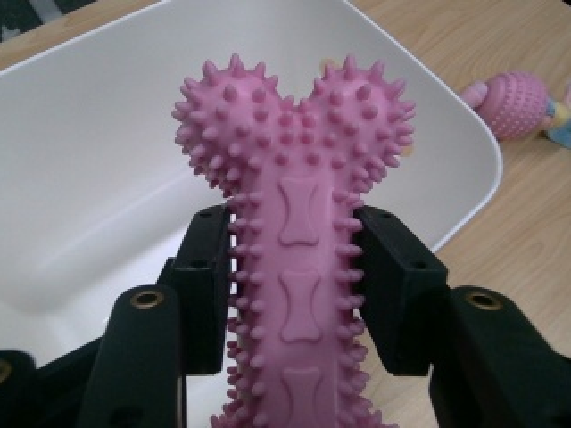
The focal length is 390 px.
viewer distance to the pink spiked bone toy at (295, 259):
7.7 cm
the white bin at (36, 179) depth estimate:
22.4 cm
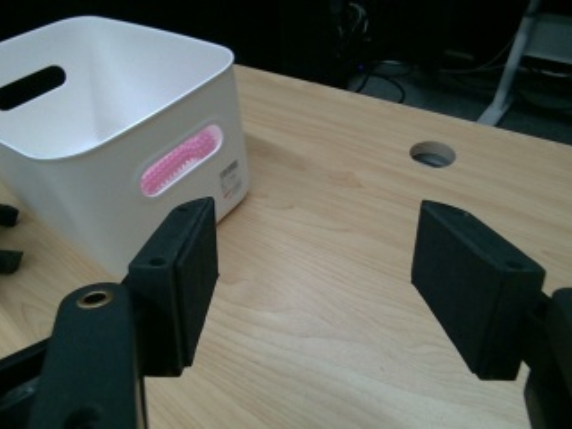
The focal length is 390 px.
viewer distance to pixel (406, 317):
30.0 cm
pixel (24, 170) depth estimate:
26.8 cm
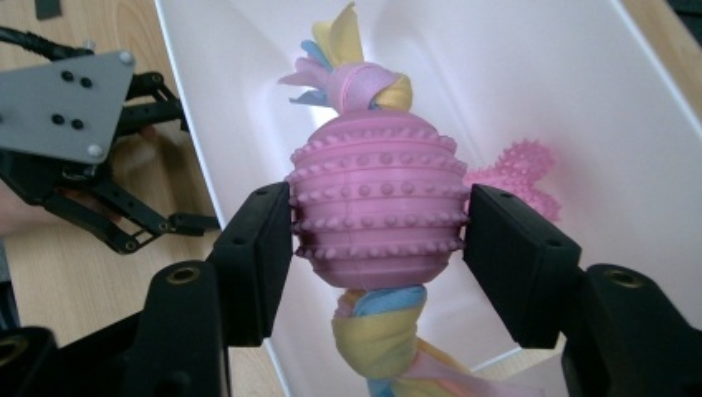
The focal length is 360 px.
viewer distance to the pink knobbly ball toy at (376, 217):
8.9 cm
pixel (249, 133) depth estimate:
25.0 cm
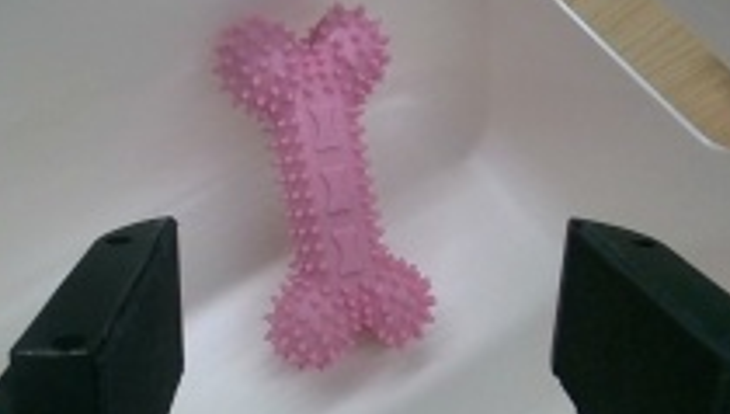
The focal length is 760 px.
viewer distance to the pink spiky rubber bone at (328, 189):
24.4 cm
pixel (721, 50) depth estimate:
20.3 cm
